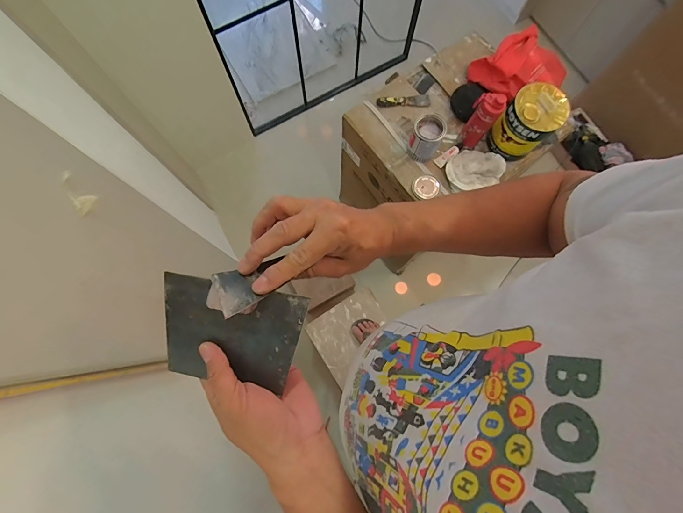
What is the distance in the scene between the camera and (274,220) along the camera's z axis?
0.322 metres

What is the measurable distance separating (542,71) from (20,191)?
4.502 feet

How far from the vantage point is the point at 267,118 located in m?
2.084

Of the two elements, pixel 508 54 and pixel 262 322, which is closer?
pixel 262 322

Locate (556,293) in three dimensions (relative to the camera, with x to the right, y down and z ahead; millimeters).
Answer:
(148, 26, 236)

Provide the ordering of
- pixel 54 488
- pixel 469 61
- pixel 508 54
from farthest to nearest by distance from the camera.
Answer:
pixel 469 61
pixel 508 54
pixel 54 488

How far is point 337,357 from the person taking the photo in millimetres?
1315

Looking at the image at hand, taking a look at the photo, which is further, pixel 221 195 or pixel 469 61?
pixel 221 195

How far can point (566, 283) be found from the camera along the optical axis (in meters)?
0.234

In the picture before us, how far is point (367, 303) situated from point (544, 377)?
1.156 metres

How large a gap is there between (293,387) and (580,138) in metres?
2.133

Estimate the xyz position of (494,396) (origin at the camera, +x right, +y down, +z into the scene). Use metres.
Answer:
(0.107, 0.098, 0.237)

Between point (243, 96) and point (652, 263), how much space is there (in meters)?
2.206

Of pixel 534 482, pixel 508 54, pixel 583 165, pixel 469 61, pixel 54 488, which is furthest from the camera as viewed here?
pixel 583 165

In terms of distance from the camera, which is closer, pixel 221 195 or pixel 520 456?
pixel 520 456

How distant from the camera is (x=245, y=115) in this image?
1882 mm

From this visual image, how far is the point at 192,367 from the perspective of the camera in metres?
0.320

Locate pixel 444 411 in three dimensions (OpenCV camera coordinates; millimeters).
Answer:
(81, 123, 267)

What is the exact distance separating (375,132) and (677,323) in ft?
3.561

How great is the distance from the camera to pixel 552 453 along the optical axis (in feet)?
0.610

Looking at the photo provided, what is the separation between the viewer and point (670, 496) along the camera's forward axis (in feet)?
0.470

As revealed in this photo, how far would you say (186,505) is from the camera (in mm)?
496

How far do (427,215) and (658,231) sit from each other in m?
0.196
